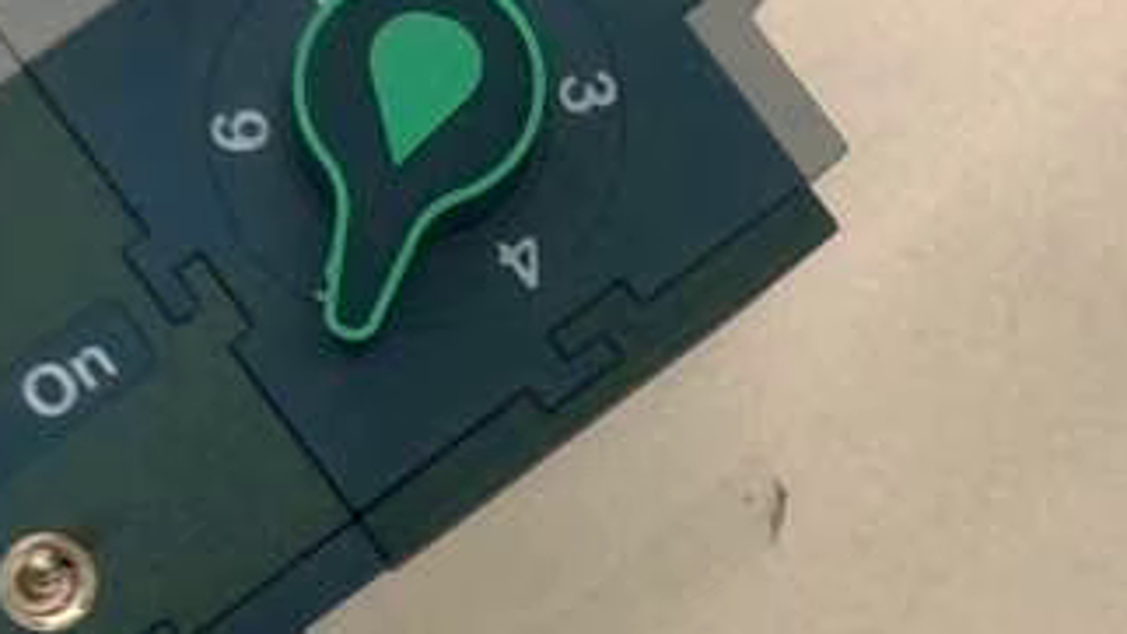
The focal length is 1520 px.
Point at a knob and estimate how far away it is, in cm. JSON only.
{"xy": [421, 124], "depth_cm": 24.6}
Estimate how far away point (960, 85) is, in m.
0.357
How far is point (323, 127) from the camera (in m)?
0.249
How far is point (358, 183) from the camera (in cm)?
24.9
